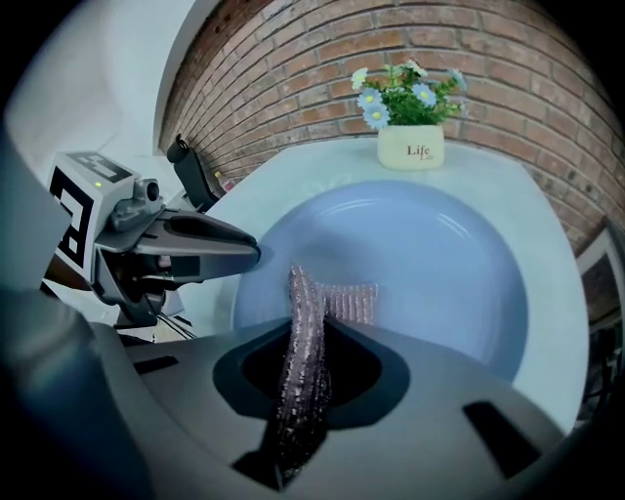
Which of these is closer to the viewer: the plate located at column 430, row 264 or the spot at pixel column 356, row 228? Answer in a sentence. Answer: Pretty sure it's the plate located at column 430, row 264.
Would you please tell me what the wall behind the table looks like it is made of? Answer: Reddish-brown bricks
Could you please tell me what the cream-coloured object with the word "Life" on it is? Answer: A flower pot
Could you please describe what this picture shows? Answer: A wrist-camera view shows a gripper over a round blue plate on a white table, with a pot of flowers, a brick wall and another gripper-like device bearing a black-and-white marker.
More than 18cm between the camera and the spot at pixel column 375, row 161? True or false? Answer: true
